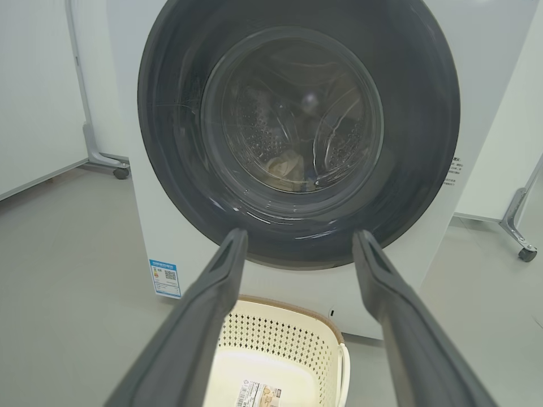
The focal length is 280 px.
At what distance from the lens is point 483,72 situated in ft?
1.09

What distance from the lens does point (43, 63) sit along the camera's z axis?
1053 millimetres

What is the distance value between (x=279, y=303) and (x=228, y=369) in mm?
175

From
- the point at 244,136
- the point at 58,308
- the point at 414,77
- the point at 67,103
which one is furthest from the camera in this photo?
the point at 67,103

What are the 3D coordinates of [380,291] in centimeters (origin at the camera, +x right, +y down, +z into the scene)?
(3.2, 2.6, 7.8)

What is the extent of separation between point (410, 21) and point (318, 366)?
59.6 centimetres

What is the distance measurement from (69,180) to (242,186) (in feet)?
3.87

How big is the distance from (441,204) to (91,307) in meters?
0.82

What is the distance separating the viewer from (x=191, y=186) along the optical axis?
0.51 m

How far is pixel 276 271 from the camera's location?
587 millimetres

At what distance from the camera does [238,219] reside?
518mm

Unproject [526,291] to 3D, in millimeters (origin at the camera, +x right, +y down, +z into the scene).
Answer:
(831, 291, 811)

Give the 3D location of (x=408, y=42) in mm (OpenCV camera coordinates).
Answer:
(170, -201, 321)

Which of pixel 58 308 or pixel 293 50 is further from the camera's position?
pixel 58 308

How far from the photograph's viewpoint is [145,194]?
0.57 m

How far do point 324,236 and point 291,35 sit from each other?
0.32 m

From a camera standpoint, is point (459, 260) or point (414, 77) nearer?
point (414, 77)

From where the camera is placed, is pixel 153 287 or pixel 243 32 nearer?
pixel 243 32

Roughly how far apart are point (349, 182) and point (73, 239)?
92.6cm

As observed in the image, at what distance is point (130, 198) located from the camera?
1209mm

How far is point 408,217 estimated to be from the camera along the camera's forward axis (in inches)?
16.24

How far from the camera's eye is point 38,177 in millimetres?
1155

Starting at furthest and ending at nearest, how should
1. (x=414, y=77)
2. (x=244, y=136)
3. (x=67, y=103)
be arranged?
(x=67, y=103) > (x=244, y=136) > (x=414, y=77)
